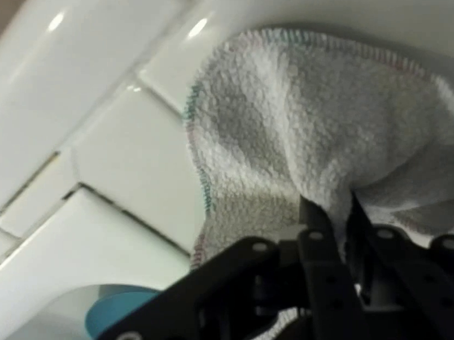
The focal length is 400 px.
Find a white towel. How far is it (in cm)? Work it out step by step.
Position in the image: (322, 118)
Edges: (311, 31), (339, 242)
Span in pixels = sqrt((339 - 311)^2 + (242 - 31)^2) = 213 px
True span ≈ 7.5 cm
Depth = focal length * true span / span in pixels = 400 * 7.5 / 213 = 14.1 cm
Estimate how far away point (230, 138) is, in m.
0.150
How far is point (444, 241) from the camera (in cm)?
12.1
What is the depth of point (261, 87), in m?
0.141
